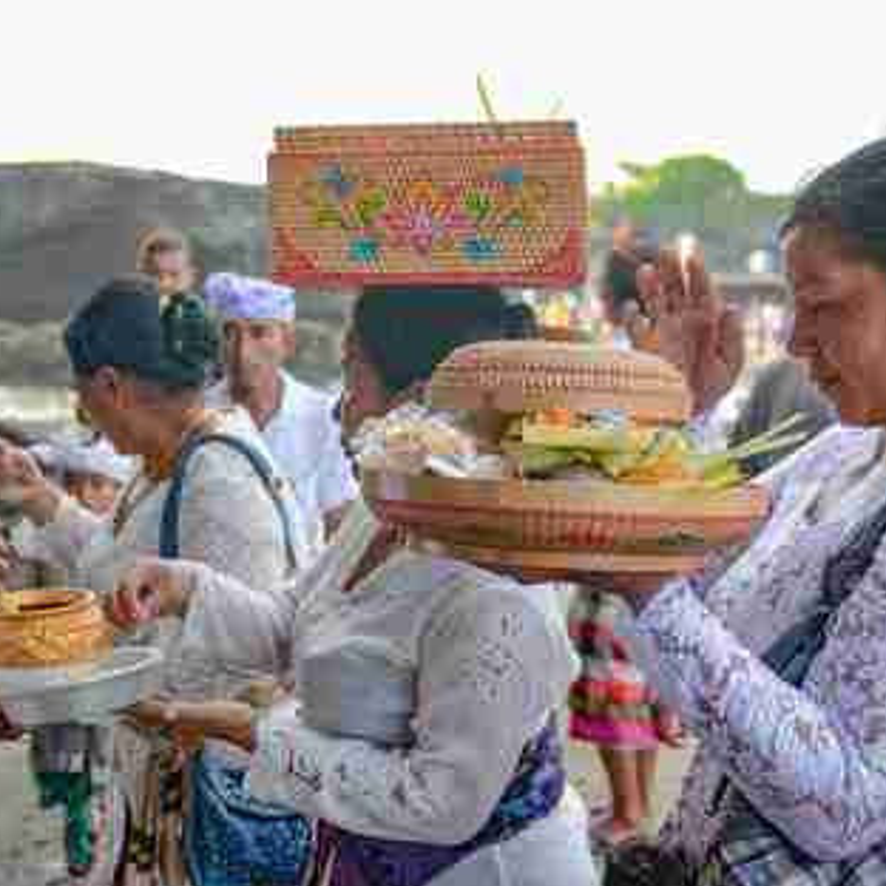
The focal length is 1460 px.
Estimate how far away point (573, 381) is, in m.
2.020
